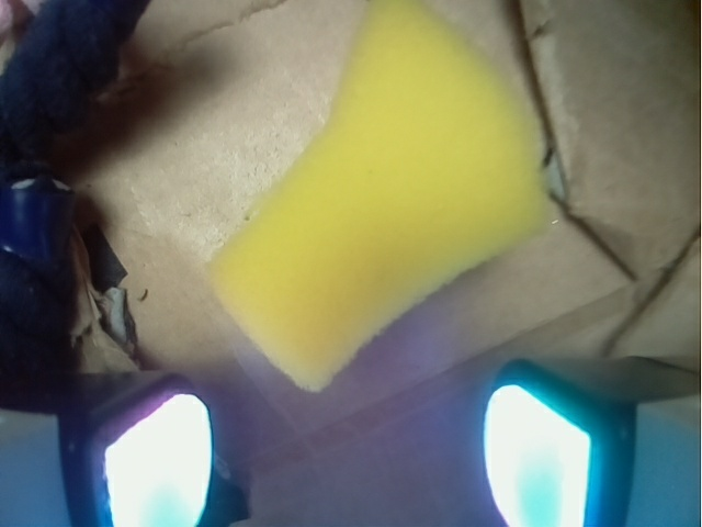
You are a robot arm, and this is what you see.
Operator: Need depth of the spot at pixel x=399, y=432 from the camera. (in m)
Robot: 0.079
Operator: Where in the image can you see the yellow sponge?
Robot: x=395, y=192
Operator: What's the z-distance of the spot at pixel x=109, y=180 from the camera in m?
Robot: 0.079
